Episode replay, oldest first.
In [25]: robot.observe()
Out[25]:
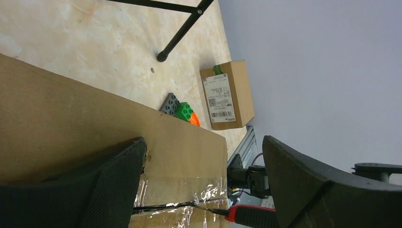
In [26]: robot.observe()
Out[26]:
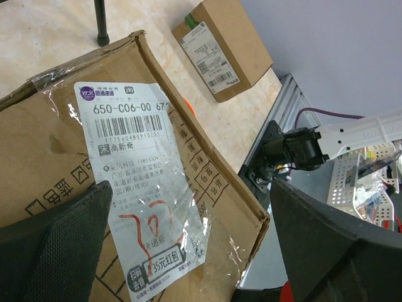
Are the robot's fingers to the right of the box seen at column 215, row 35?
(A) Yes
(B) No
(B)
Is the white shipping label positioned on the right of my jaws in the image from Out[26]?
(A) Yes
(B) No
(A)
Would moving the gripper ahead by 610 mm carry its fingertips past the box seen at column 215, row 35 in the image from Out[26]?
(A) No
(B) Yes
(B)
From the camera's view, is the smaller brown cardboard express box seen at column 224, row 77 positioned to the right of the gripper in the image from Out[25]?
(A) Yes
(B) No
(A)
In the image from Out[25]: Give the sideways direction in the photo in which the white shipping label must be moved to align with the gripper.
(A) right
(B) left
(B)
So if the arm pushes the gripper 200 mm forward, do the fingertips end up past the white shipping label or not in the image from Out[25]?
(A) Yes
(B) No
(B)
